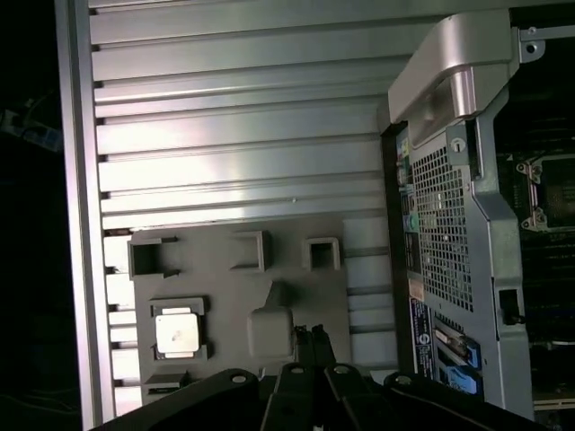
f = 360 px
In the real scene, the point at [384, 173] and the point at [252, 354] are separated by 21.6cm, point to point.
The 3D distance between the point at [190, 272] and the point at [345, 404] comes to 30.0cm.
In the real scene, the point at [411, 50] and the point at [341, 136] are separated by 11.4cm, point to point.
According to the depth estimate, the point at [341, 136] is 36.9cm from the camera.
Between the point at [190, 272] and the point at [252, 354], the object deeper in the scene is the point at [190, 272].
